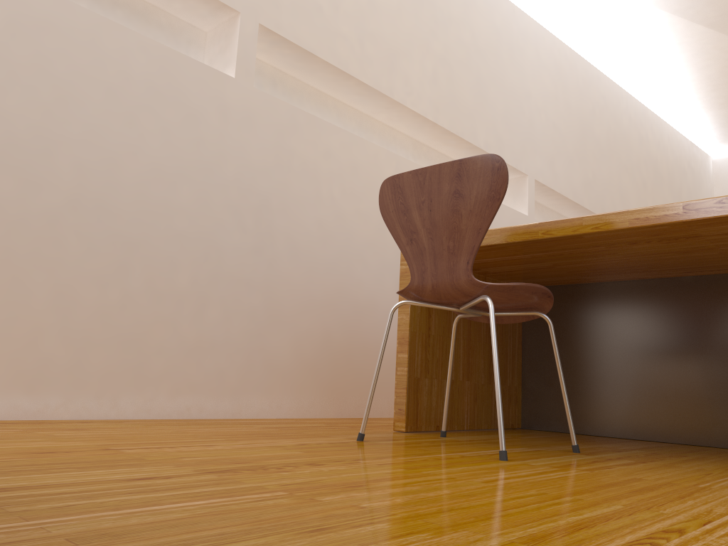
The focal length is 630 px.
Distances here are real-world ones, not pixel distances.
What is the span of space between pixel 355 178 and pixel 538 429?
127 cm

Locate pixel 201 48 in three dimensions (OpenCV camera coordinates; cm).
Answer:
(-63, -87, 245)

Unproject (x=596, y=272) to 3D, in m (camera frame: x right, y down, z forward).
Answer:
(0.80, 0.00, 2.16)

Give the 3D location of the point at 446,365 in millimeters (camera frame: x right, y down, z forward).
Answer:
(276, 310, 2122)

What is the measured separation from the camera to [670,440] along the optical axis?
2095mm

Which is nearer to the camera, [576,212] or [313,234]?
[313,234]

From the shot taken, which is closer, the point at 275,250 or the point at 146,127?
the point at 146,127

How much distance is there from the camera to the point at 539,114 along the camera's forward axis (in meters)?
4.11

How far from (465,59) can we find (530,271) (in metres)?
1.72

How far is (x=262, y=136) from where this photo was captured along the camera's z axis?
236 cm

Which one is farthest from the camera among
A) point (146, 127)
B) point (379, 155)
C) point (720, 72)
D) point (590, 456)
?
point (720, 72)

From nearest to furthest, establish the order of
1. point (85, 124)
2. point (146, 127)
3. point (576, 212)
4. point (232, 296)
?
point (85, 124) < point (146, 127) < point (232, 296) < point (576, 212)

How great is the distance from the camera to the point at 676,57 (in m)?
5.44

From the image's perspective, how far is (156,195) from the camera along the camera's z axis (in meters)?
2.02

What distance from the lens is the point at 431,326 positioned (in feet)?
6.83

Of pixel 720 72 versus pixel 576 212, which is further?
pixel 720 72

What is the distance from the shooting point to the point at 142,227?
1.97 metres

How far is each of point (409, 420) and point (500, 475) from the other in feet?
2.88

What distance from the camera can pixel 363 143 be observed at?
2786 millimetres

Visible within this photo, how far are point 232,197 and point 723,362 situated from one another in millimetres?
1728

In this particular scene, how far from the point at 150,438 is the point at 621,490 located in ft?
3.16

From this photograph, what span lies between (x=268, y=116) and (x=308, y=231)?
0.46 meters

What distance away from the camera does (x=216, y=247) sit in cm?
217
